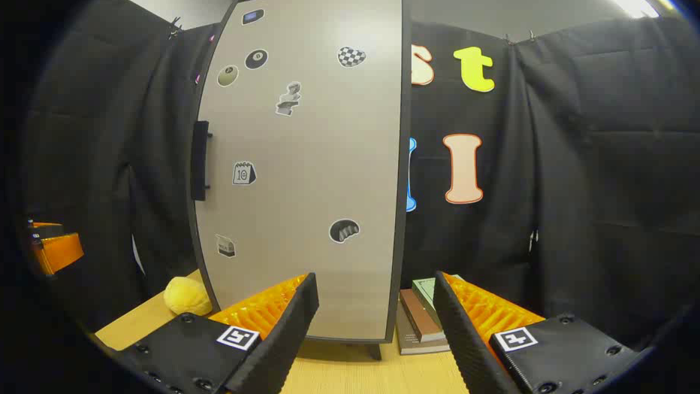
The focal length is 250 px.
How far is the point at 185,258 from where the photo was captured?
81.3cm

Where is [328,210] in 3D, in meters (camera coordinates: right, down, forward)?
(-0.033, 0.025, 0.372)

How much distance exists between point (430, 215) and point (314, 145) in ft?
2.568

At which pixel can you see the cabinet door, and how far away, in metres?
[305,157], 0.357 metres

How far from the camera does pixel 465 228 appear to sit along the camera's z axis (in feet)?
3.192

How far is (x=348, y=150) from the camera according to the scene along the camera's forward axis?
35.4 cm

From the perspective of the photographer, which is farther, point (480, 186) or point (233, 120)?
point (480, 186)

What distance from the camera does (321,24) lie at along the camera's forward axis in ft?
1.040

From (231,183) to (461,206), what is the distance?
91.5cm

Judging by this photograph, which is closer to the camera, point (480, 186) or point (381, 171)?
point (381, 171)

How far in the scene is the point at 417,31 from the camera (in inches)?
35.59

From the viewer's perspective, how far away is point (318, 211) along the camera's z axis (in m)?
0.372

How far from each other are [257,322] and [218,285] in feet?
1.382

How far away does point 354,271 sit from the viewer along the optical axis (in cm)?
39.1

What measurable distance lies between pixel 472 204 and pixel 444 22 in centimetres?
107.9

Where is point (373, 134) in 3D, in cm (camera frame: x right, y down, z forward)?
(3.5, -10.6, 34.9)

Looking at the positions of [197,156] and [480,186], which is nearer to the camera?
[197,156]

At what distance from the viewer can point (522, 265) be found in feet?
2.324
